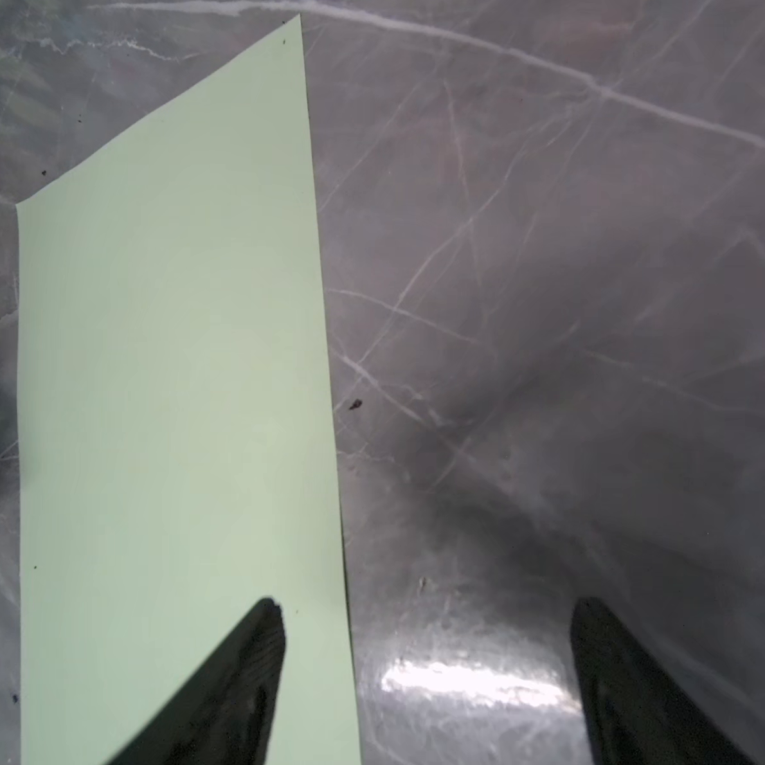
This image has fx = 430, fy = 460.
<question>Depth estimate for the paper at x=179, y=438, please.</question>
<answer>17.1cm</answer>
<question>I need to line up with the paper at x=179, y=438. How far sideways?</question>
<answer>Left 9.5cm</answer>
